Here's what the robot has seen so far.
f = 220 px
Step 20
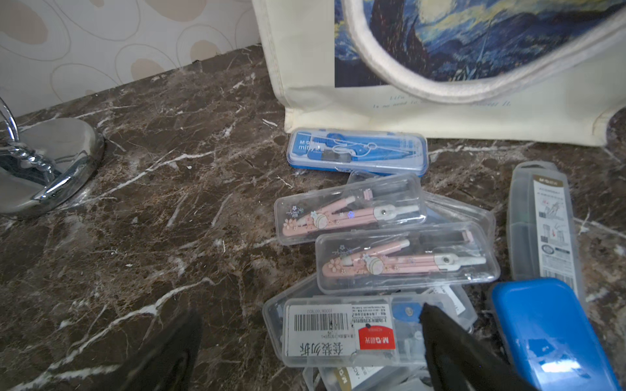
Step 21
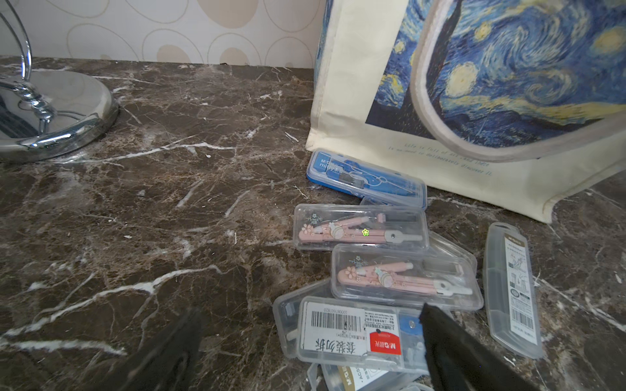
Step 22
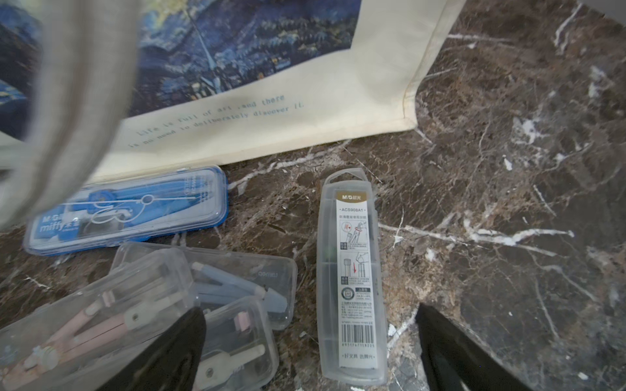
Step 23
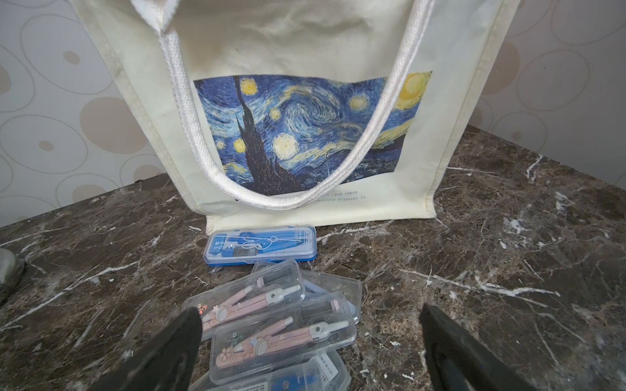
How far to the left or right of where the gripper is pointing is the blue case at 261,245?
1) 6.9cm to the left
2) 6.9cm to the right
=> 1)
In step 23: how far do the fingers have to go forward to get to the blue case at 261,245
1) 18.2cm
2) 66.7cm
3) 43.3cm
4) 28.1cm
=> 1)
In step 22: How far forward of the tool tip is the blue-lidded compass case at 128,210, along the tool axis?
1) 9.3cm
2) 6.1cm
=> 1)
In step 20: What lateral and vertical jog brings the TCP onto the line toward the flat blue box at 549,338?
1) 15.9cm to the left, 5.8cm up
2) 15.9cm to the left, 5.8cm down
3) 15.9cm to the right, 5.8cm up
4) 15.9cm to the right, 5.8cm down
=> 4)
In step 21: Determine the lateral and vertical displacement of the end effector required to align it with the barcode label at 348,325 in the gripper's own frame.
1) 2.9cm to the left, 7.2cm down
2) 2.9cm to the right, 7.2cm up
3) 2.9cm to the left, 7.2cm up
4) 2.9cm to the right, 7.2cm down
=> 4)
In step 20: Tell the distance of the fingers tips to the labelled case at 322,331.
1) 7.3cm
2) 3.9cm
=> 1)
